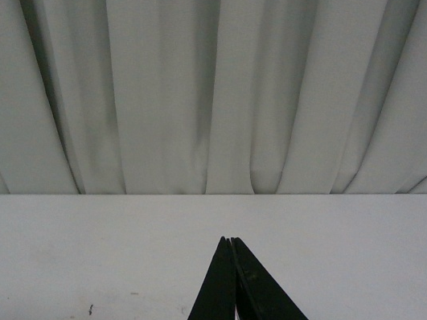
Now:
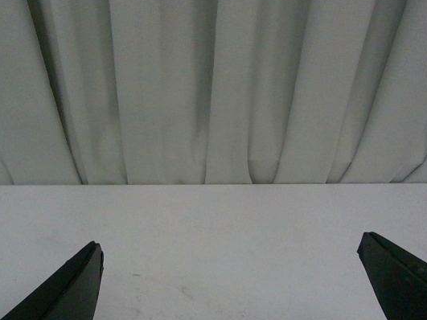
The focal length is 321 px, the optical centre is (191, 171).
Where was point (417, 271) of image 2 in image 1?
on the gripper
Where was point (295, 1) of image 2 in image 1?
[301, 7]
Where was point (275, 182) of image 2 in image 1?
[278, 192]
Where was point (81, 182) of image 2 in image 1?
[78, 192]
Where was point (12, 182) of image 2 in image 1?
[7, 192]
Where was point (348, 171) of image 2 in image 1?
[353, 181]
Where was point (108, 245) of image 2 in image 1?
[105, 261]
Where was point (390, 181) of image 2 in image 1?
[396, 192]
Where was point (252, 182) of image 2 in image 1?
[255, 192]
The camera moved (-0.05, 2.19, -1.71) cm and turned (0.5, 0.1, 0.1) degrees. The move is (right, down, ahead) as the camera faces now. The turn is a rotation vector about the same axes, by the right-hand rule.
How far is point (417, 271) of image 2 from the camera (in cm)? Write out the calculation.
In image 1: it moves with the camera, so can't triangulate
Estimated depth ≈ 7.7 cm
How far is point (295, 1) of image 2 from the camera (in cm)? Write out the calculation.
In image 1: (301, 7)
Lens distortion: small
Corrected for the turn = (301, 7) rotated by (-0.5, -0.1, -0.1) degrees = (300, 10)
Parallax in y = 10 − 1 = 9 px, too small to triangulate
Estimated depth ≈ 43.2 cm
